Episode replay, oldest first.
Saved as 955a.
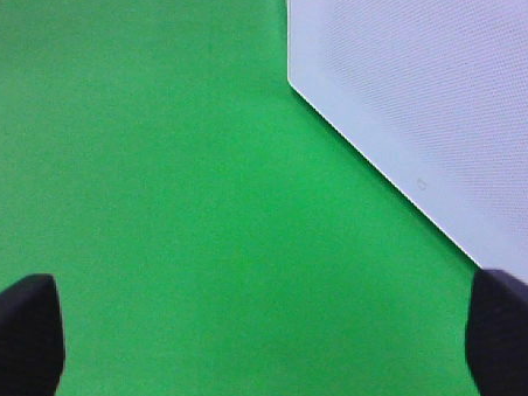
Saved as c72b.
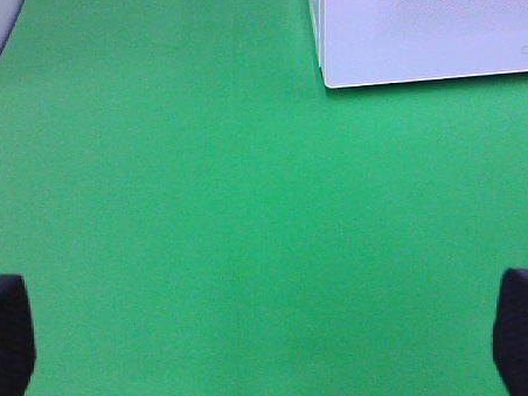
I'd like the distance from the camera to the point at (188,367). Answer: 38.9 cm or so.
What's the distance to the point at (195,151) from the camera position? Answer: I'd estimate 52.1 cm.
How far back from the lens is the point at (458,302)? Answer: 40.0 cm or so.
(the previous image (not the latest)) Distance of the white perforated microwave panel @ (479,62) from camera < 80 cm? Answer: Yes.
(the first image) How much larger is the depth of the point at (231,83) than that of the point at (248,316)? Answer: 15.7 cm more distance.
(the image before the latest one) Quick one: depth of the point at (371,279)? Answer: Close to 43.1 cm.
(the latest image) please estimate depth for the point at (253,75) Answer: It's roughly 58.5 cm from the lens.
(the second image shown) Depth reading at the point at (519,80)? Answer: I'd estimate 53.9 cm.
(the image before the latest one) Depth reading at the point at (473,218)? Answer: That's 40.6 cm.
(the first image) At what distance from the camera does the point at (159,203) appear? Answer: About 48.2 cm.
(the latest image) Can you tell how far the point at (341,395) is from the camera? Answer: Somewhere near 36.7 cm.
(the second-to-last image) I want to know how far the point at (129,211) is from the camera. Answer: I'd estimate 47.8 cm.
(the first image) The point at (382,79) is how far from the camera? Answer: I'd say 42.3 cm.
